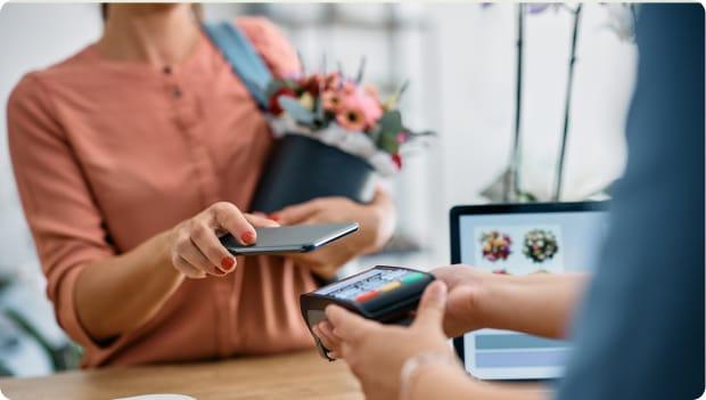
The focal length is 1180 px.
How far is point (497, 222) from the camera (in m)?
1.424
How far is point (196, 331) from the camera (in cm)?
158.7
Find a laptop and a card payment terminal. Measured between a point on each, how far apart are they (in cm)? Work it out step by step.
Laptop: pixel (524, 256), depth ≈ 142.6 cm
Card payment terminal: pixel (369, 296), depth ≈ 116.3 cm
Difference in the image plane ≈ 19.3 cm
Depth difference = 142.6 − 116.3 = 26.3 cm
Distance = √(difference in the image plane² + depth difference²) = √(19.3² + 26.3²) = 32.6 cm
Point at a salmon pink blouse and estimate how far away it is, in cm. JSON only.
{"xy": [152, 185], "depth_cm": 158.3}
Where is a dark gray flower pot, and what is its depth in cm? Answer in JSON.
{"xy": [310, 174], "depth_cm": 160.3}
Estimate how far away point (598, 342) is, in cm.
94.2
